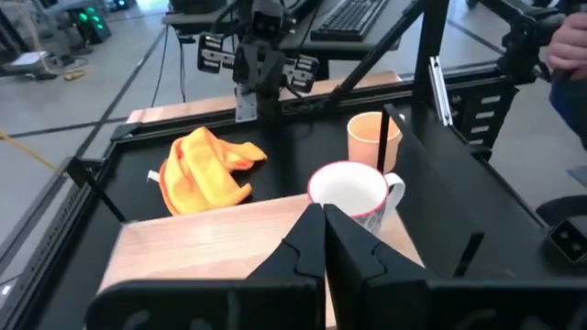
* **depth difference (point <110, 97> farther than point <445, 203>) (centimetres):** 280.4
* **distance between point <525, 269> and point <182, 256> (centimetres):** 45.3
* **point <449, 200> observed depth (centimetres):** 48.1
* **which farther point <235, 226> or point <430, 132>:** point <430, 132>
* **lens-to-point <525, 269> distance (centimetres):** 38.2
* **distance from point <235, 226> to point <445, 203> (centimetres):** 33.5
